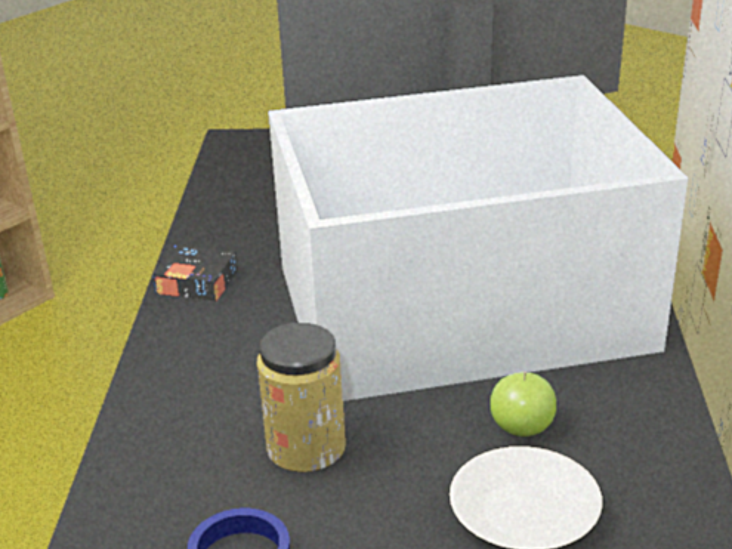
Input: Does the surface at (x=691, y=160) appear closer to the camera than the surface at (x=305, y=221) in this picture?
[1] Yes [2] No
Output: 2
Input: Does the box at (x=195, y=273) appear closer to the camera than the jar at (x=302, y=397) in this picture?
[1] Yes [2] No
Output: 2
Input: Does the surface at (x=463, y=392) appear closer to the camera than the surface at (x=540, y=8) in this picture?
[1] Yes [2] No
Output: 1
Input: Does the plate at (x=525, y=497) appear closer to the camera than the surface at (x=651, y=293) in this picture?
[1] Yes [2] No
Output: 1
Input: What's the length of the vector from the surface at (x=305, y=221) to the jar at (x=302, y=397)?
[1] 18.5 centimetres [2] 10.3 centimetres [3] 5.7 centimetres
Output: 1
